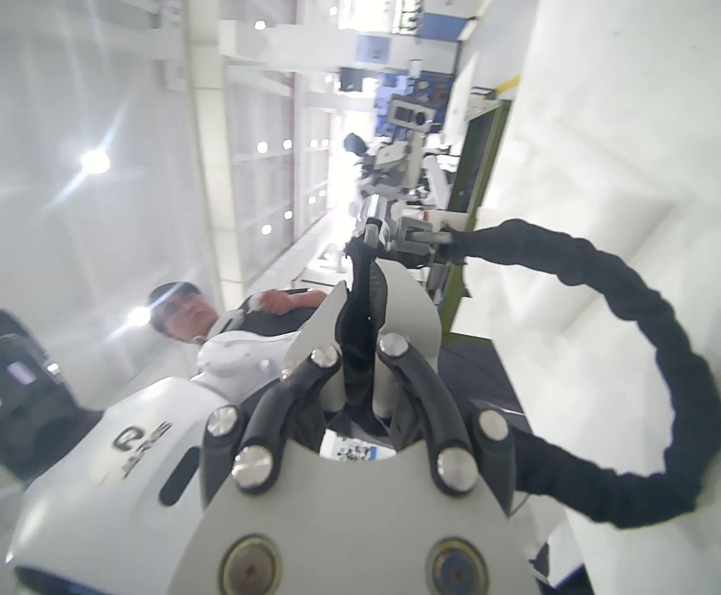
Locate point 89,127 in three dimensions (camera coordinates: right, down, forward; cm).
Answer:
(-301.0, -178.9, 272.8)

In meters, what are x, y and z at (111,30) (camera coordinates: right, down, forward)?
(-2.785, -2.882, 2.613)

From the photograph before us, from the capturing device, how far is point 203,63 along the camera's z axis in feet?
11.766

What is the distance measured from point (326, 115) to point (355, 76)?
109.7cm

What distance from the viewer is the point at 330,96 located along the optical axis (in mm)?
5457

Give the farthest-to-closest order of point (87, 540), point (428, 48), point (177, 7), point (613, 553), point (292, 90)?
point (292, 90) > point (428, 48) > point (177, 7) > point (87, 540) > point (613, 553)

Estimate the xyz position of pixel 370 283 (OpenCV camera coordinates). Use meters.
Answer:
(0.005, -0.002, 0.124)

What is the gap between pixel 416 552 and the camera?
0.149 feet

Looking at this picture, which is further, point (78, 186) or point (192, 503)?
point (78, 186)

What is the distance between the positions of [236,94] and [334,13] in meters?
2.381

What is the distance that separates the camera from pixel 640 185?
7.16 inches

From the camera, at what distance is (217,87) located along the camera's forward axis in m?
3.724

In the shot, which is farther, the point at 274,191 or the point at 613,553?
the point at 274,191

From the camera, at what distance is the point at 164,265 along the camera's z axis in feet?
13.239

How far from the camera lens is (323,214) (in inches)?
258.13

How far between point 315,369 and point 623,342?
10.10 inches

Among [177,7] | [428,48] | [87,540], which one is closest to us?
[87,540]

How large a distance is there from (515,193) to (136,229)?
4562 mm

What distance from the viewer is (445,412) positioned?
6.7 cm

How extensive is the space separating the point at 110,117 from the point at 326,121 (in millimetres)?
4030

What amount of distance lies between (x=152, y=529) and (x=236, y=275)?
533.5 centimetres

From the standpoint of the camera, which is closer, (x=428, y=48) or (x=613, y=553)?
(x=613, y=553)

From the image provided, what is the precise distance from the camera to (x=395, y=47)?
14.593 ft
